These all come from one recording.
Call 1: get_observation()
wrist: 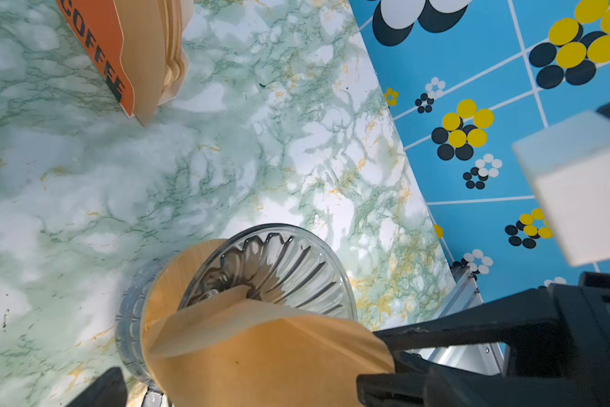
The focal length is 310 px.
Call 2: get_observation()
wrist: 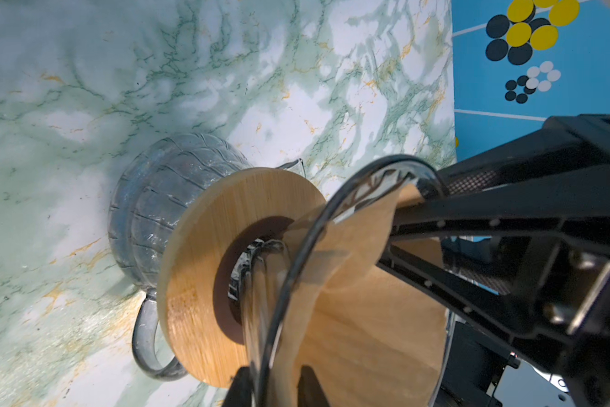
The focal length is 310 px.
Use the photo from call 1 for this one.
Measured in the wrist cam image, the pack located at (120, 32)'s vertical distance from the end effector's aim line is 9.3 cm up.
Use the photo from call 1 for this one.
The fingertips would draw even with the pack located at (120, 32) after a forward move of 19.4 cm.
